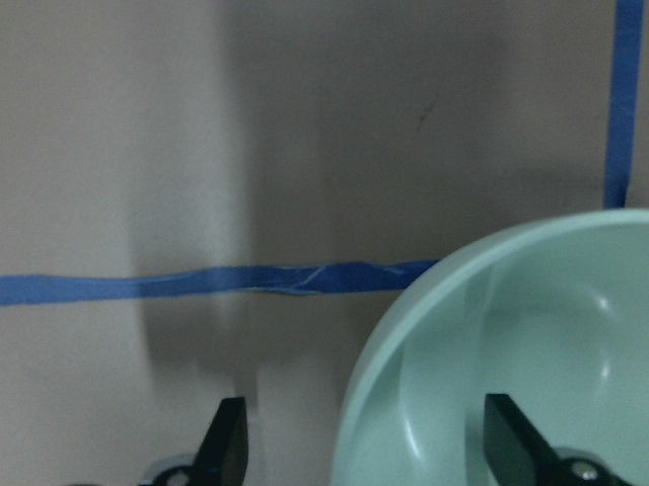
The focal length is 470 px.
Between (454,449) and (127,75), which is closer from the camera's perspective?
(127,75)

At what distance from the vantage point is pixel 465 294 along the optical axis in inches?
6.11

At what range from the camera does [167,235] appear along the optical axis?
0.502 ft

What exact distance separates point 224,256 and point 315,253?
0.099 feet

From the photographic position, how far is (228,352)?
0.530 feet

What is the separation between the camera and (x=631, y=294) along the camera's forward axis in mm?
152

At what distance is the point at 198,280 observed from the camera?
156 millimetres

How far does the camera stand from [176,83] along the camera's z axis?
0.145 m

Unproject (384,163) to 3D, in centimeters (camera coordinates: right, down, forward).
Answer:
(1.9, -2.7, 15.5)

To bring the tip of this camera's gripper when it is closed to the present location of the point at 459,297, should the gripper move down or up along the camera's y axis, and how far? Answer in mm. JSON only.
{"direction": "up", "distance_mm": 40}

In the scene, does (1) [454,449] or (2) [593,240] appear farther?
(1) [454,449]

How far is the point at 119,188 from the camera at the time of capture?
0.149 m

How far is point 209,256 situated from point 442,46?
101 millimetres

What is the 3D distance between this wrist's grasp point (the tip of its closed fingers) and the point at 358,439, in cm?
1.8

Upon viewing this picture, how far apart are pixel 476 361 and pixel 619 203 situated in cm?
7.6

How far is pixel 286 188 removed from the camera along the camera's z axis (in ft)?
0.503

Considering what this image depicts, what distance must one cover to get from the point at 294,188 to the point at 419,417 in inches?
3.50

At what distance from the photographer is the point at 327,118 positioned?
0.151m

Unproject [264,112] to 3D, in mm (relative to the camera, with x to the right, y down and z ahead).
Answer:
(-20, -42, 149)

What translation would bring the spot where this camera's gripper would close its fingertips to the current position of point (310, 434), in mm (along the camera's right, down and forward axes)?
(-18, 11, 9)

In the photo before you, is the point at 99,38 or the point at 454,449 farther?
the point at 454,449

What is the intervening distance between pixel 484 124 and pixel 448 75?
0.065ft

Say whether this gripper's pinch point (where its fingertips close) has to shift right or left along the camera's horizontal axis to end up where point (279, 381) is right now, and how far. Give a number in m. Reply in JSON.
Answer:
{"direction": "left", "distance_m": 0.029}

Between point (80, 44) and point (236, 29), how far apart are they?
4.7 cm

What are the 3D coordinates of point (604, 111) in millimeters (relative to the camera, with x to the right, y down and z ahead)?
(94, -45, 159)
